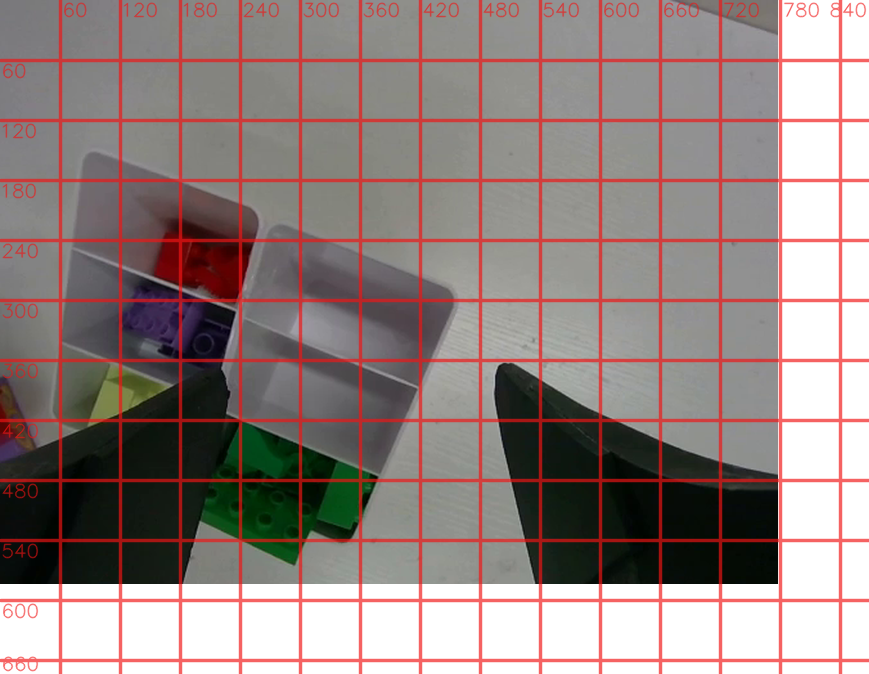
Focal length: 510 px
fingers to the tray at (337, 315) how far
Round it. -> about 8 inches
